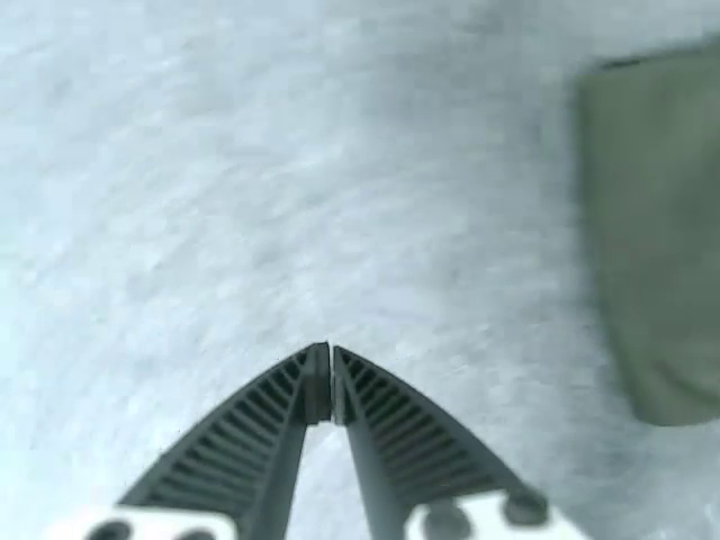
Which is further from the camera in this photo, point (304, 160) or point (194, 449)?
point (304, 160)

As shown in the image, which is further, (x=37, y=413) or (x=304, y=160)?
(x=37, y=413)

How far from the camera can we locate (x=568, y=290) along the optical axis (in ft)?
0.776

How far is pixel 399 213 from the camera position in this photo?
23.7cm

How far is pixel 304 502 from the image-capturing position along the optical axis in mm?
266

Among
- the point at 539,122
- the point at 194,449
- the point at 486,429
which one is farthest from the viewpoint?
the point at 486,429

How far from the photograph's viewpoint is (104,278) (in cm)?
25.4

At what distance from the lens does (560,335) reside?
241 millimetres

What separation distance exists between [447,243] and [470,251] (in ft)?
0.038

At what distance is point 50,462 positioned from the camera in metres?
0.275

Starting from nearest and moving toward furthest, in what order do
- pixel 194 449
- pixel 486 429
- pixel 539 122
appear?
pixel 194 449 → pixel 539 122 → pixel 486 429

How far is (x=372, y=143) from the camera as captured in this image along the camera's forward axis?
9.17 inches

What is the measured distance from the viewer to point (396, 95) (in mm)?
228

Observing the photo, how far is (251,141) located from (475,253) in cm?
11.7

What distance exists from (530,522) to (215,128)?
0.213 metres

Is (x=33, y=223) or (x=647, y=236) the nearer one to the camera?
(x=647, y=236)

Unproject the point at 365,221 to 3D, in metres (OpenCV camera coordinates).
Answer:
(0.003, -0.024, 0.239)

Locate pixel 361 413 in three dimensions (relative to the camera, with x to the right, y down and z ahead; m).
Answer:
(0.001, 0.029, 0.105)

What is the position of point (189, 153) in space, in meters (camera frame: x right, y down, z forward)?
(-0.079, -0.055, 0.240)

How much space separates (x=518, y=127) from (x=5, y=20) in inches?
9.59

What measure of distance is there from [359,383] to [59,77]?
22.0 cm

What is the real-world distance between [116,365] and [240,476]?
0.670 feet

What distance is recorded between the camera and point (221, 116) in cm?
23.6
